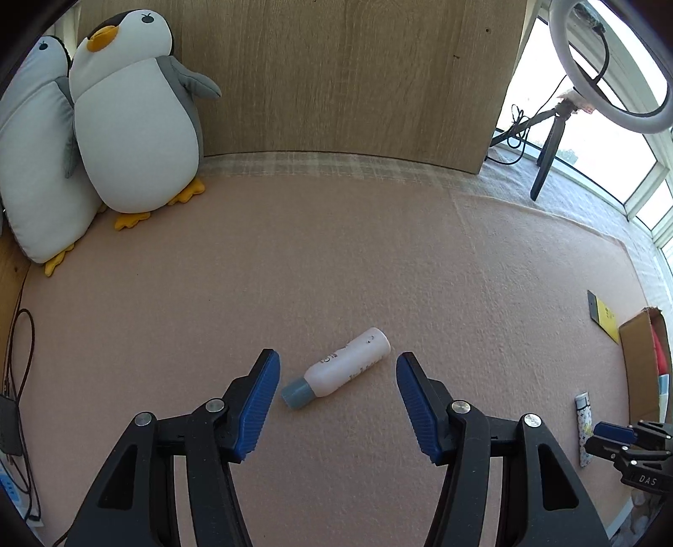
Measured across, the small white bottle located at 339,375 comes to 21 mm.
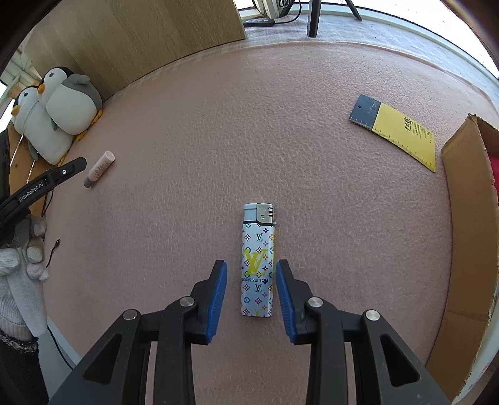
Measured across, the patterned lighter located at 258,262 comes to 21 mm.
